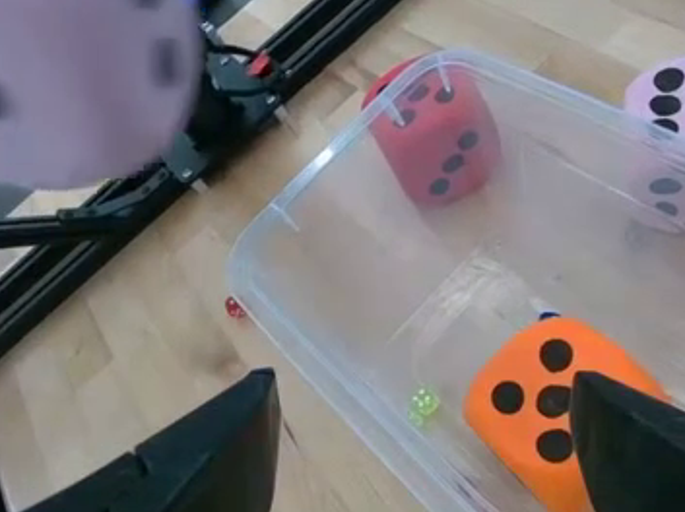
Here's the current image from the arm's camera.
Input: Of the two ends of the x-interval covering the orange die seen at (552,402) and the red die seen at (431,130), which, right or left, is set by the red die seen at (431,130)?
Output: left
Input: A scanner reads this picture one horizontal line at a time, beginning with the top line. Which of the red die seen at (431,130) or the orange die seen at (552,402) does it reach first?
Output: the red die
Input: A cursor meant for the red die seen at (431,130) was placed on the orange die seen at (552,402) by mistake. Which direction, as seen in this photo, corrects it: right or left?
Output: left
